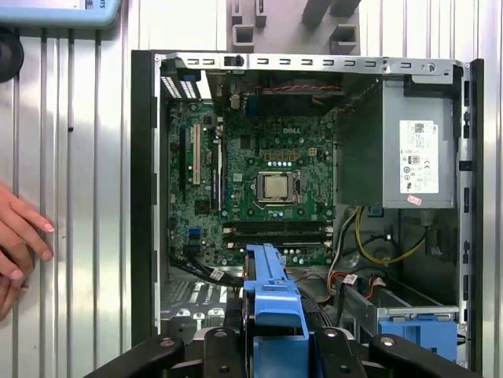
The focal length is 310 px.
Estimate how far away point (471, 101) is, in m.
0.324
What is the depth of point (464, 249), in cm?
32.5
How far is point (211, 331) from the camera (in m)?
0.112
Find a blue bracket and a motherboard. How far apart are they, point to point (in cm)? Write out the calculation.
Blue bracket: pixel (280, 356), depth ≈ 11.5 cm
Motherboard: pixel (252, 177), depth ≈ 46.5 cm
Difference across the image ≈ 8.4 cm
Depth difference = 46.5 - 11.5 = 35.0 cm
Straight-line distance = √(difference across the image² + depth difference²) = √(8.4² + 35.0²) = 36.0 cm
